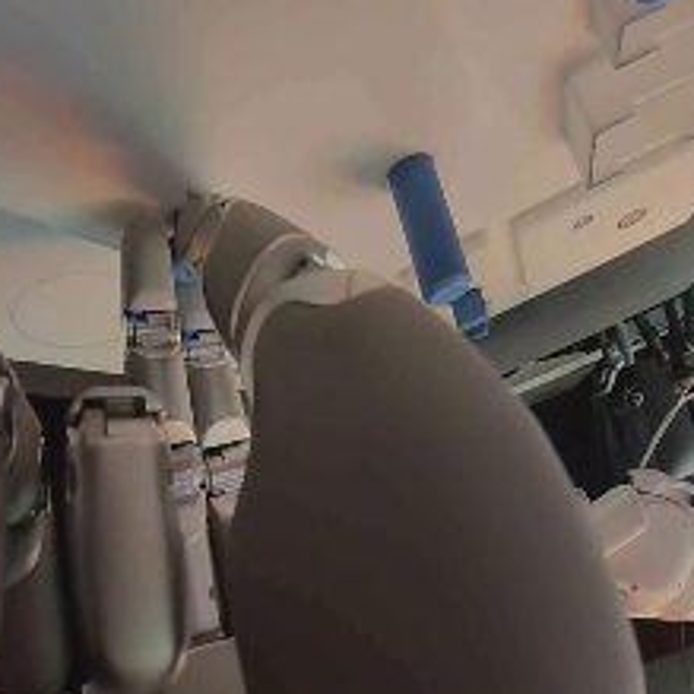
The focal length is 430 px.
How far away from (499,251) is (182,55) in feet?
0.648

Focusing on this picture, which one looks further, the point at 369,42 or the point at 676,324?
the point at 676,324

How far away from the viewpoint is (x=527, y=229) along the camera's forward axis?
219mm

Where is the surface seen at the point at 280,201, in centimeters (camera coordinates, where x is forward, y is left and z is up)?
(15.0, 2.4, 4.3)

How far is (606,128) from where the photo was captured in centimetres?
13.0

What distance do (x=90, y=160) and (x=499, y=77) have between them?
0.420 feet

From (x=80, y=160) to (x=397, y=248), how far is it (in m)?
0.147

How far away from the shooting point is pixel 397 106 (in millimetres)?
129

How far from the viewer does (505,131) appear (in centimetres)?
15.2

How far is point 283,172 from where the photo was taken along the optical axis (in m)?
0.139

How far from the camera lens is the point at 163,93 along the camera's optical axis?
9.7 centimetres

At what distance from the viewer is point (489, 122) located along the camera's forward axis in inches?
5.72

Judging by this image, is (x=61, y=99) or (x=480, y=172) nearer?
(x=61, y=99)

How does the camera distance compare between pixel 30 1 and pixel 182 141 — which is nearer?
pixel 30 1

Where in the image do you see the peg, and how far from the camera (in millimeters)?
[429,232], 126 millimeters

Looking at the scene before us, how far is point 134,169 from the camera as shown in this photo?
0.114 m

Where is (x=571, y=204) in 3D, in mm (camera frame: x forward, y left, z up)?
(206, -119, 61)

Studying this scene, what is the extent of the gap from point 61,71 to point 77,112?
0.012 meters
